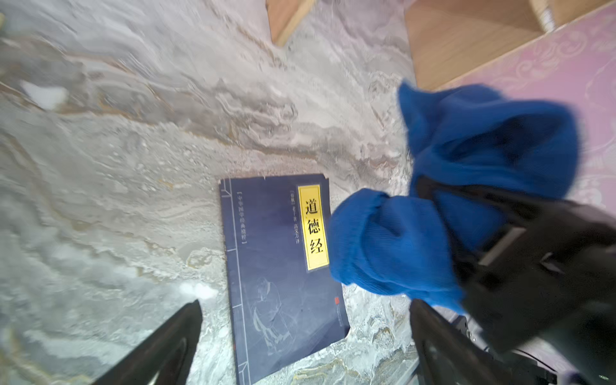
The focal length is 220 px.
Prompt: Tell me the distance from the camera to the spot at pixel (215,321).
A: 199 mm
B: 96 mm
Response: A

Prompt: How far off is the spot at pixel (315,315) from whoever took this picture?
A: 260 mm
B: 120 mm
Response: A

Prompt: Tell me how far into the scene the spot at pixel (316,227) sits, measured from the camera.
A: 282 mm
B: 155 mm
C: 512 mm
Response: A

Prompt: For this photo, is the spot at pixel (504,320) or the spot at pixel (184,162) closer to the camera?
A: the spot at pixel (504,320)
B: the spot at pixel (184,162)
Response: A

Prompt: Give the 3D distance separating the spot at pixel (196,235) and the spot at pixel (215,321).
A: 44 mm
B: 77 mm
Response: B

Prompt: The spot at pixel (196,235) — depth?
A: 830 mm
B: 98 mm
C: 407 mm
D: 200 mm
Response: D

Prompt: Distance between the spot at pixel (184,162) and the spot at pixel (256,316) please
A: 756 mm
B: 159 mm
C: 347 mm
Response: B

Prompt: How far away does the spot at pixel (256,316) sit from the point where this was shot?
A: 221 mm
B: 142 mm
Response: A

